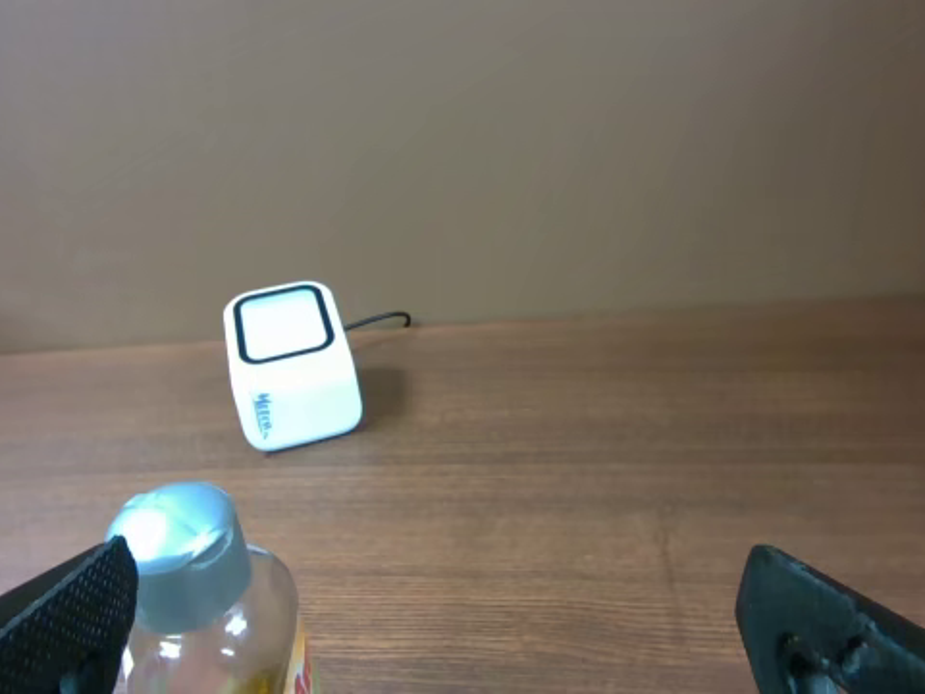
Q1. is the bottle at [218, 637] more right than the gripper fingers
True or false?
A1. false

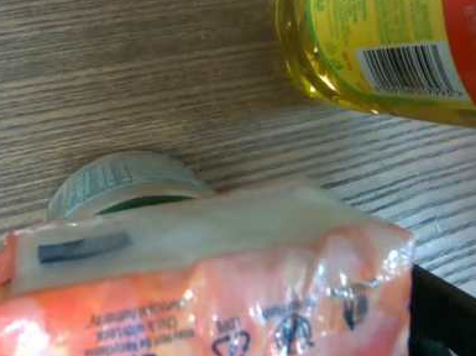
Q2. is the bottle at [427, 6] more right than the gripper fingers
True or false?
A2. true

